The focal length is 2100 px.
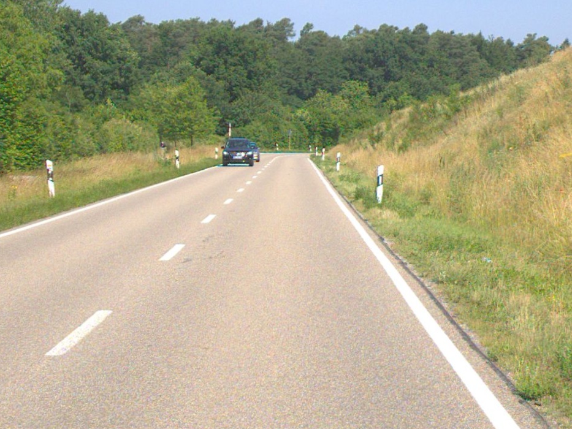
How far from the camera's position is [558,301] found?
63.7 feet

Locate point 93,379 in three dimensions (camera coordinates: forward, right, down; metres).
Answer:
(13.31, -1.22, 1.04)

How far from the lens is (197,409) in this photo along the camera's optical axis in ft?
38.8

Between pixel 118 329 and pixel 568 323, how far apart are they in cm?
358

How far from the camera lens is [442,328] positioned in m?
16.8

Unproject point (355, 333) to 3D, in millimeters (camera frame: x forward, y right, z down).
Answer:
(16657, 547, 933)

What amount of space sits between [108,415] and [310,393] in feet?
5.33

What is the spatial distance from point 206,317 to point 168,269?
21.7 ft

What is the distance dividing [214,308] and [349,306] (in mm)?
1302

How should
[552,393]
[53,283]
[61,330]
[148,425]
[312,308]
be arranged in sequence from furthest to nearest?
[53,283], [312,308], [61,330], [552,393], [148,425]

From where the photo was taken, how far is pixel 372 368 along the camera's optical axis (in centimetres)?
1403

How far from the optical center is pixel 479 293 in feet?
66.9

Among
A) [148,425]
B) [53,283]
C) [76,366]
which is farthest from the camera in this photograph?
[53,283]

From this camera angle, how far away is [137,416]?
11603 mm

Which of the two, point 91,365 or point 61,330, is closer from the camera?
point 91,365

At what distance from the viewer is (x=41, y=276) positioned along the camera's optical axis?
23.1m

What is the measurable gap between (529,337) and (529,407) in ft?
12.9

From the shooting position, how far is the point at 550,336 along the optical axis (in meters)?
15.8

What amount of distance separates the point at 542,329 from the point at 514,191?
938 inches

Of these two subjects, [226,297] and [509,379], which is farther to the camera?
[226,297]

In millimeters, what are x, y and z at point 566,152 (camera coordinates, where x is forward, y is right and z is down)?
(43888, 5873, -1283)

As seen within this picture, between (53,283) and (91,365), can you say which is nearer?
(91,365)

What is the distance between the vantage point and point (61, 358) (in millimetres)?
14486
